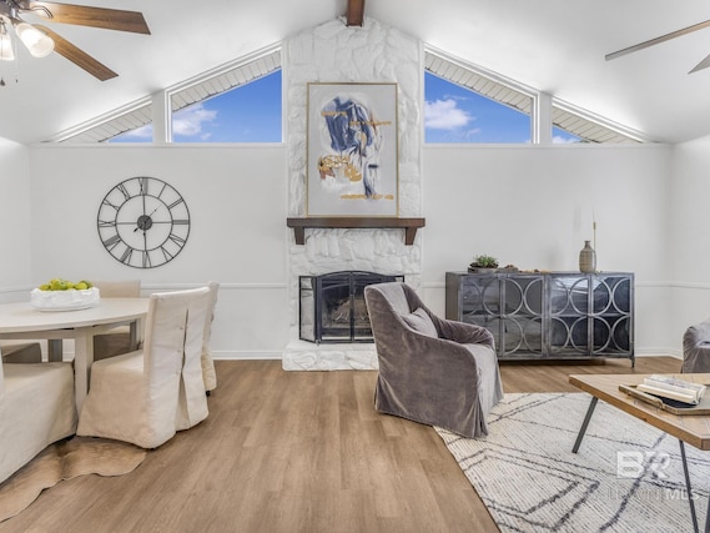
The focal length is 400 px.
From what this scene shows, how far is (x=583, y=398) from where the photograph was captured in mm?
3170

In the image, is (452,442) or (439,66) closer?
(452,442)

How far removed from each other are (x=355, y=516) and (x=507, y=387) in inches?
83.9

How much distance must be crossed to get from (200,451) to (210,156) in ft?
10.2

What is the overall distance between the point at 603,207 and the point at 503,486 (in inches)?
145

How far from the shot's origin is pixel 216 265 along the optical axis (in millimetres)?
4354

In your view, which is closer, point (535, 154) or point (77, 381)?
point (77, 381)

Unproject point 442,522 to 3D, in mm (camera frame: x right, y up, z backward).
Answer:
(364, -1072, -1706)

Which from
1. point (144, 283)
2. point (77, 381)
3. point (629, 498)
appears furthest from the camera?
point (144, 283)

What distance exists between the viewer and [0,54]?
2.09 m

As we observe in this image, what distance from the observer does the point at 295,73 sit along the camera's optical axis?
14.3ft

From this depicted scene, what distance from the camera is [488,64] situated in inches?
176

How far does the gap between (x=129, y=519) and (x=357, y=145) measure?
370 centimetres

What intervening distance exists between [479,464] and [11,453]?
2.35m

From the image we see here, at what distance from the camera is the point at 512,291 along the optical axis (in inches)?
159

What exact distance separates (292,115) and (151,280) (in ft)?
7.70

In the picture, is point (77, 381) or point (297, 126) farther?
point (297, 126)

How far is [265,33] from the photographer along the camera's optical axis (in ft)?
13.7

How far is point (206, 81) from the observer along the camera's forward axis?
450 cm

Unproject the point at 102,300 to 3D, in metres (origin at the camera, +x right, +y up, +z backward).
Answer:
(-2.06, -0.27, -3.22)

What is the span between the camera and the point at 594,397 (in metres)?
2.14

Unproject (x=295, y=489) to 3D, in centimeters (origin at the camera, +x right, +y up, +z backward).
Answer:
(-29, -107, -192)

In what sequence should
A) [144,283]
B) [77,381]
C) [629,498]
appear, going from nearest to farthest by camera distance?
[629,498] < [77,381] < [144,283]
